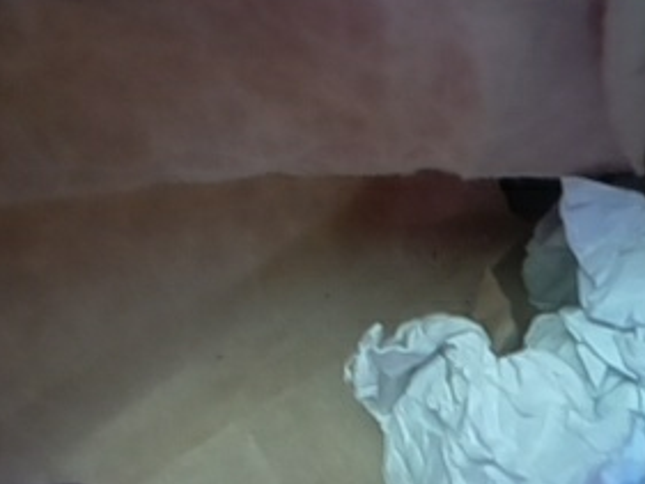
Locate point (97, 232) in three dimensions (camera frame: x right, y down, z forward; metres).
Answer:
(-0.032, -0.001, 0.113)

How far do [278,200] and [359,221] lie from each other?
0.049ft

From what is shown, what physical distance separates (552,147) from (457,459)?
0.036 metres

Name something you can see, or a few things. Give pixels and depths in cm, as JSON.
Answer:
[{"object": "brown paper bag", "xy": [63, 173], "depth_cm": 9.0}]

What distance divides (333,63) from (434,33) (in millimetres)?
14

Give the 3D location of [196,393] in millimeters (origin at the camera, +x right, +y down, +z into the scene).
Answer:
(-21, 25, 125)

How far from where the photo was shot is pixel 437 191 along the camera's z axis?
133mm

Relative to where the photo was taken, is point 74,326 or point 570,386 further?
point 74,326

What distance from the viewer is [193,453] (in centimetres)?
12.1

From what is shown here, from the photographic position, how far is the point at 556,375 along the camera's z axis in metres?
0.078

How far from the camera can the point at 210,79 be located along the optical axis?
76mm

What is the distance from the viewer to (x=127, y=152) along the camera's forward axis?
0.286 feet

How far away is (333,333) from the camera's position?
0.128 meters

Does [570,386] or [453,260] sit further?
[453,260]

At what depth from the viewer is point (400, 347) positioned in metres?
0.093

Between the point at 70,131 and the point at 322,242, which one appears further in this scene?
the point at 322,242

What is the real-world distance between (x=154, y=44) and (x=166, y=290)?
5.9cm

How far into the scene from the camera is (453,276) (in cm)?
13.1
